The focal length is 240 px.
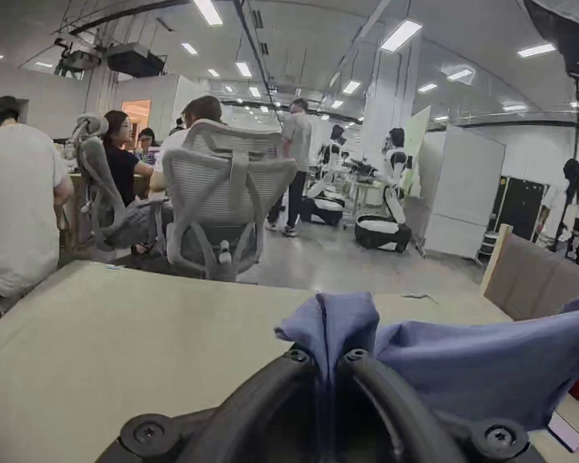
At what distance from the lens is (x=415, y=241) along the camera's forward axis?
305.4 centimetres

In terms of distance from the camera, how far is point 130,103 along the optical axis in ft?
16.308

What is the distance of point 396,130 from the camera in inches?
99.22

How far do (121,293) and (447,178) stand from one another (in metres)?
3.258

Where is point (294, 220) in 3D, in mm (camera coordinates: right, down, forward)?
(62, -146, 3143)

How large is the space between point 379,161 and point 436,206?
36.91 inches

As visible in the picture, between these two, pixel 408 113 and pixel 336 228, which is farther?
pixel 408 113

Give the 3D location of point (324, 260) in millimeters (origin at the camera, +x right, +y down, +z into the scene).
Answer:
(354, 290, 2371)

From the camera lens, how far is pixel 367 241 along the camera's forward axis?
2.794 metres

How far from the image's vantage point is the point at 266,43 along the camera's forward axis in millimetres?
5355

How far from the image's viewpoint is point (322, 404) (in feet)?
0.274

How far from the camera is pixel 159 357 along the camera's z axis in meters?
0.481

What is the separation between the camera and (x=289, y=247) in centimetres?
261.1

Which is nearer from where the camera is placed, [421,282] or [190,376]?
[190,376]

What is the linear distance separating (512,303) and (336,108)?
707.6 cm

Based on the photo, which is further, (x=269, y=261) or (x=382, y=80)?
(x=382, y=80)

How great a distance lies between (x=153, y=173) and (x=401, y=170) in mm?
2470

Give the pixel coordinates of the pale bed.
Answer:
[93,351]
